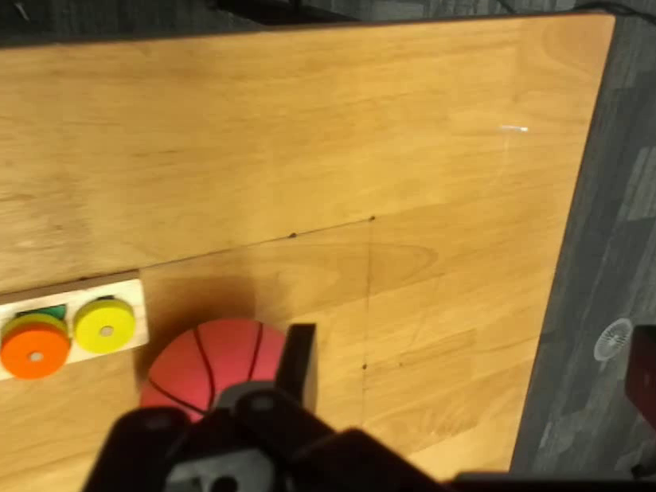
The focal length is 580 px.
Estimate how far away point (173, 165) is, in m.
0.372
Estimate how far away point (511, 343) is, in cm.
63.6
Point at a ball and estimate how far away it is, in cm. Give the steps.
Position in the image: (213, 363)
Edge pixels: (141, 400), (279, 331)
Apparent size = √((279 − 141)² + (400 − 331)²) = 154 px
Physical size ≈ 9.8 cm
Depth = focal length × physical size ÷ apparent size = 580 × 9.8 ÷ 154 = 36.9 cm
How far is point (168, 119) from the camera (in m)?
0.357
